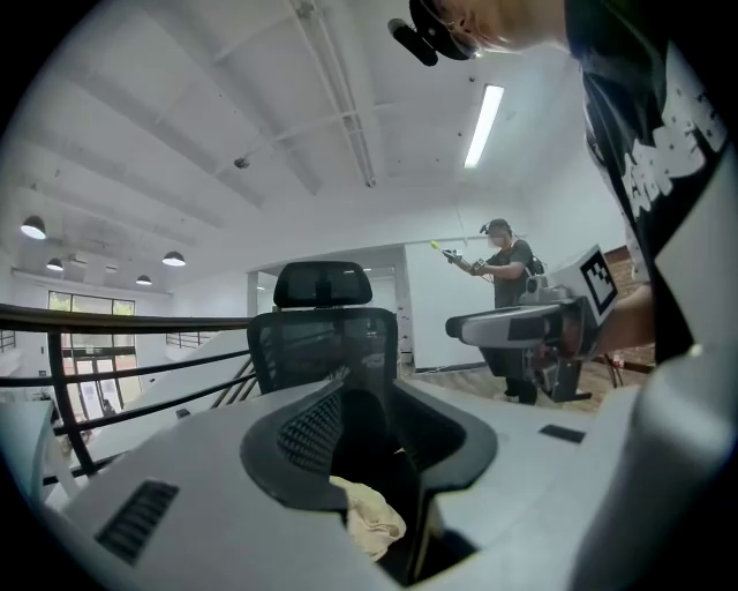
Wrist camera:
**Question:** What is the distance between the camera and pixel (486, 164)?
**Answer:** 224 centimeters

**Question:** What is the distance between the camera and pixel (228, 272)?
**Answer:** 367 centimeters

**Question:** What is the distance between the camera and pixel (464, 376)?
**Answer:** 219 centimeters

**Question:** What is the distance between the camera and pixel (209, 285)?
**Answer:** 383 centimeters

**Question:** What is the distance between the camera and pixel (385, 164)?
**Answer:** 259 centimeters

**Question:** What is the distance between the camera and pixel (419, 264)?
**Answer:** 279 centimeters

